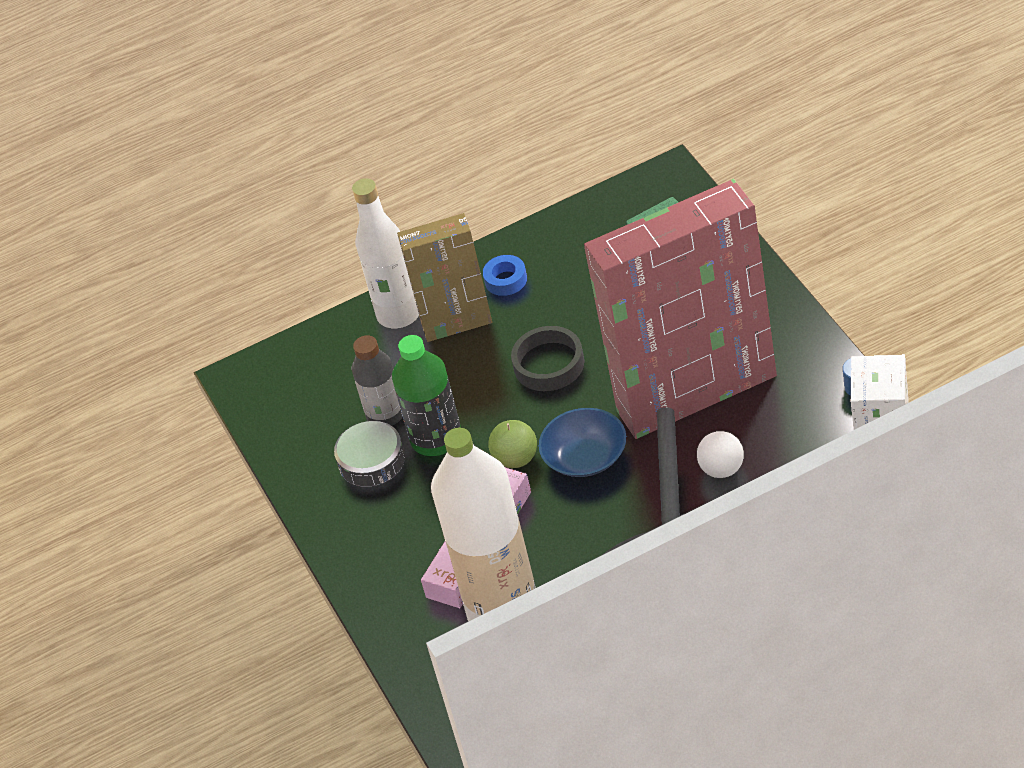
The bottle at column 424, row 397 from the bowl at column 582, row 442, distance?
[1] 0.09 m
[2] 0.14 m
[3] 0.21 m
3
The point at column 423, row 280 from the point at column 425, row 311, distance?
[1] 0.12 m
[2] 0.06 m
2
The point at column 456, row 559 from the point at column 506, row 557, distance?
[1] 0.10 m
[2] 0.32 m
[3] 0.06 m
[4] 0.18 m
3
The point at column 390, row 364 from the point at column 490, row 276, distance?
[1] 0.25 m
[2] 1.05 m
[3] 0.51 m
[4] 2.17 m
1
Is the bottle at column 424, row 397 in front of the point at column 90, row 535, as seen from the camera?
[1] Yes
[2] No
1
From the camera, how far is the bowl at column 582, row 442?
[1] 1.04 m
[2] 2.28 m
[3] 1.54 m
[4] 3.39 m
4
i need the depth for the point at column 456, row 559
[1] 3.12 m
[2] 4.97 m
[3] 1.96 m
1
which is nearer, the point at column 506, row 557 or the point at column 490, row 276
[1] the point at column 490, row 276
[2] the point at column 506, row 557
2
